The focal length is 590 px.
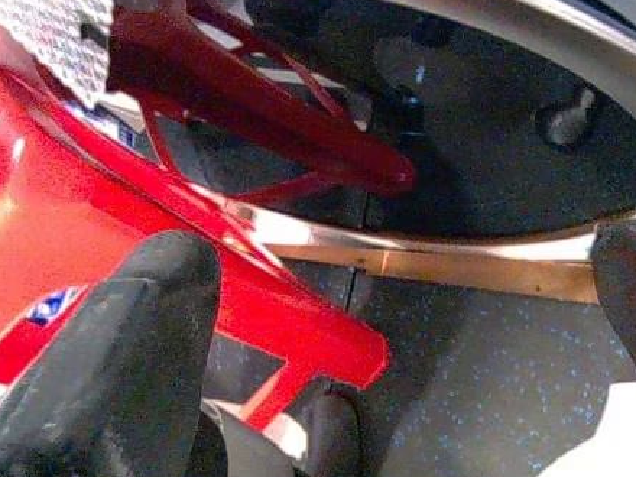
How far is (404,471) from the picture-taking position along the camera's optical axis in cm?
62.2

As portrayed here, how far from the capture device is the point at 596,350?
0.566 m

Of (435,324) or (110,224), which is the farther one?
(435,324)

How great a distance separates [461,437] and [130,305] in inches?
23.39

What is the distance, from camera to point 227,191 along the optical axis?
66.3cm

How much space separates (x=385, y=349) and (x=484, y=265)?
157 mm

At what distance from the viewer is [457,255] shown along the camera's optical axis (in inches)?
27.97

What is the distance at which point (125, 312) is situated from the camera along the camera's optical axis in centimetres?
7.0

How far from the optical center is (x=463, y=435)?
1.979 ft

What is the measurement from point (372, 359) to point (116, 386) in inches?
23.34

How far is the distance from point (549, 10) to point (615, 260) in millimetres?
147

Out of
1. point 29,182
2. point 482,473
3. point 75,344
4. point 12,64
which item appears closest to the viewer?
point 75,344

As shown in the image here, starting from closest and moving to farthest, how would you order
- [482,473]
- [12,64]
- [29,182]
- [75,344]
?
[75,344]
[29,182]
[12,64]
[482,473]

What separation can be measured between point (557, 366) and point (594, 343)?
44mm

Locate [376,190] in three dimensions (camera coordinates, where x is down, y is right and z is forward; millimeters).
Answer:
(-52, 63, 627)

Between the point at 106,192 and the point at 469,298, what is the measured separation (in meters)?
0.409

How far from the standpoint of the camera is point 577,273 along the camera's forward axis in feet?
2.121

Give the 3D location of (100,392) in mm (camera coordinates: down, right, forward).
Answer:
(16, -22, 62)

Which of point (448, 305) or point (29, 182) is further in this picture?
point (448, 305)

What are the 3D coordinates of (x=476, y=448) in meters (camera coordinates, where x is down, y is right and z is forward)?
(0.217, 0.163, 0.594)

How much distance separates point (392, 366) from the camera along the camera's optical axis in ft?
2.163

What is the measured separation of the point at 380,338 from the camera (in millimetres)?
656
